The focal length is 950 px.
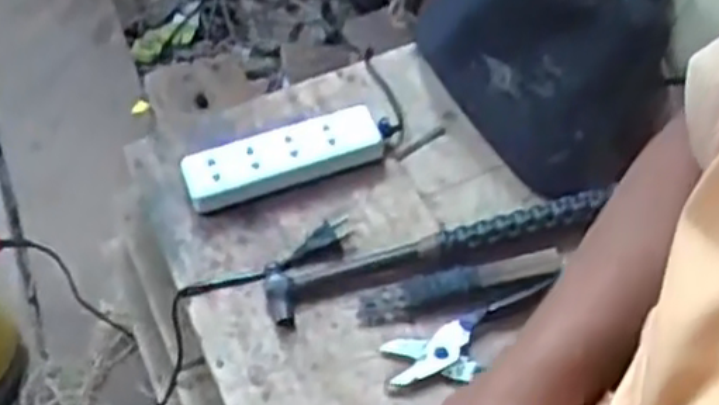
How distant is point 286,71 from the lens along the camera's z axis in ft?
4.872

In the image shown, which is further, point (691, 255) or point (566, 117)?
point (566, 117)

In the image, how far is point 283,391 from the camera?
2.342 feet

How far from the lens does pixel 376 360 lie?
0.727 metres

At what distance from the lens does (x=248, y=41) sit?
63.89 inches

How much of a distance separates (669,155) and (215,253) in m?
0.422

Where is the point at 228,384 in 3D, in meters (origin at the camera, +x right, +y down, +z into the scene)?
(-0.099, 0.139, 0.721)

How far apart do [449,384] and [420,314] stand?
0.209 feet

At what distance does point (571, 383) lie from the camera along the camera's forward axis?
41.4cm

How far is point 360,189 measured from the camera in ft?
2.668

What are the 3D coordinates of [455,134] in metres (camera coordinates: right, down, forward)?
(0.087, -0.062, 0.858)

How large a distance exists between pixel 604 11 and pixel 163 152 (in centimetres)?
38.8

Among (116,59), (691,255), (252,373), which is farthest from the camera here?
(116,59)

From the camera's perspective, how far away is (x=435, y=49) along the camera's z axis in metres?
0.804

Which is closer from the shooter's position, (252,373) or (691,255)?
(691,255)

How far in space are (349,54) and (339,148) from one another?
656 mm

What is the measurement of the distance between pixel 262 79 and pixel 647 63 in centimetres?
83.8

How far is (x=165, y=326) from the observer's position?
31.96 inches

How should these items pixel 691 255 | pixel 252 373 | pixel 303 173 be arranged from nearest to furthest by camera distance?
pixel 691 255 < pixel 252 373 < pixel 303 173

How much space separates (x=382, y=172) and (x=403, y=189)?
2.4 cm

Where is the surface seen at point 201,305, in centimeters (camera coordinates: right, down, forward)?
(-12.4, 8.2, 75.6)

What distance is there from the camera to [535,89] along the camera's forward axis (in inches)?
30.46
